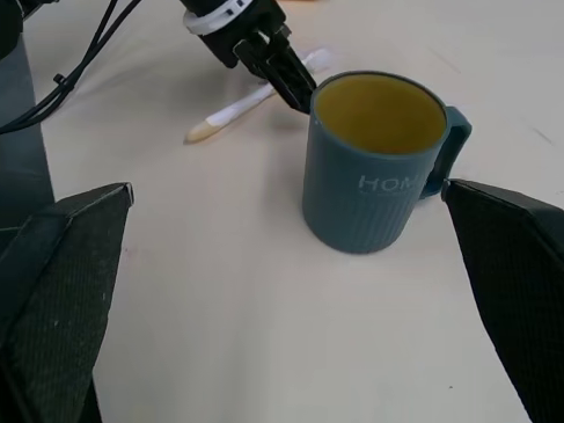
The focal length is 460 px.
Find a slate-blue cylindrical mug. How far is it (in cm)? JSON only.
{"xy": [390, 162], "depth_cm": 22.5}
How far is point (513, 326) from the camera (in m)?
0.08
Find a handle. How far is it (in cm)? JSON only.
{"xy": [460, 128], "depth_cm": 27.4}
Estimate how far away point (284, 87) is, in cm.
35.2
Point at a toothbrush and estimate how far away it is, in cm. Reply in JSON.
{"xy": [316, 60], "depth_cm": 44.3}
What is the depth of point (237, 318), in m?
0.26
